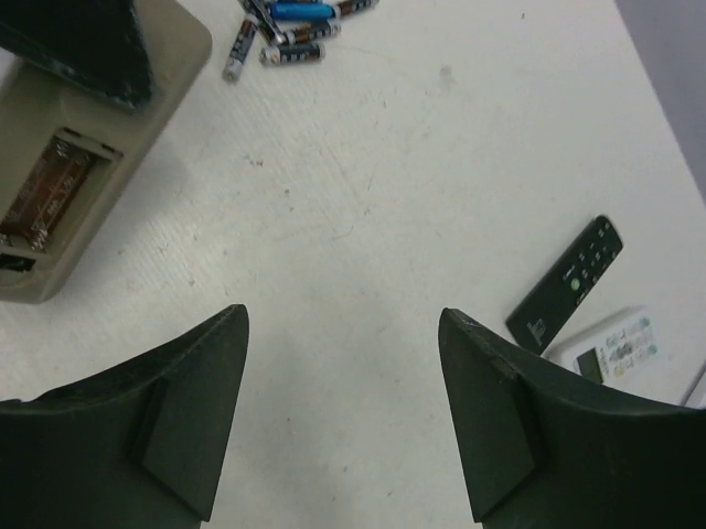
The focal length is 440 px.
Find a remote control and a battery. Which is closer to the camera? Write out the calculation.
Remote control: at (547, 308), depth: about 34.1 cm
Battery: at (276, 55), depth: about 26.9 cm
Depths: 26.9 < 34.1
Answer: battery
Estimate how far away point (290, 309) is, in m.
0.27
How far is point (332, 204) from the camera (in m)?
0.28
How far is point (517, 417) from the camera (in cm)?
8.1
